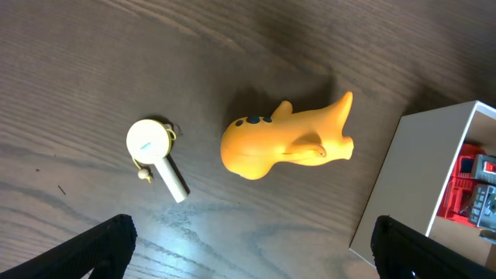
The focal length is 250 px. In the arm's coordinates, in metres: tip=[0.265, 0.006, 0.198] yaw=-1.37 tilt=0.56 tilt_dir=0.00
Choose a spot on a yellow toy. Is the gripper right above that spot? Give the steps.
Yellow toy: at (287, 139)
Going straight down, the gripper lands at: (227, 182)
Gap right in the picture ≈ 0.056 m
Gap up in the picture ≈ 0.048 m
Picture right, in the arm's axes = (cos(yaw), sin(yaw)) = (cos(-1.37), sin(-1.37)) = (0.199, -0.980)
Picture up, in the arm's axes = (-sin(yaw), cos(yaw)) = (0.980, 0.199)
Move = gap right × picture right + gap up × picture up = 0.056 × (0.199, -0.980) + 0.048 × (0.980, 0.199) = (0.058, -0.045) m
Target = tip + move = (0.265, 0.006) + (0.058, -0.045) = (0.323, -0.039) m
Length of the move = √(0.058² + (-0.045)²) = 0.073 m
Lined up (within 0.02 m)? 0.073 ≥ 0.02, so no
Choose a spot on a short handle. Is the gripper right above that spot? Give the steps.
Short handle: at (172, 181)
Going straight down, the gripper lands at: (227, 182)
Gap right in the picture ≈ -0.062 m
Gap up in the picture ≈ 0.001 m
Picture right, in the arm's axes = (cos(yaw), sin(yaw)) = (cos(-1.37), sin(-1.37)) = (0.199, -0.980)
Picture up, in the arm's axes = (-sin(yaw), cos(yaw)) = (0.980, 0.199)
Move = gap right × picture right + gap up × picture up = -0.062 × (0.199, -0.980) + 0.001 × (0.980, 0.199) = (-0.011, 0.061) m
Target = tip + move = (0.265, 0.006) + (-0.011, 0.061) = (0.254, 0.067) m
Length of the move = √((-0.011)² + 0.061²) = 0.062 m
Lined up (within 0.02 m)? 0.062 ≥ 0.02, so no
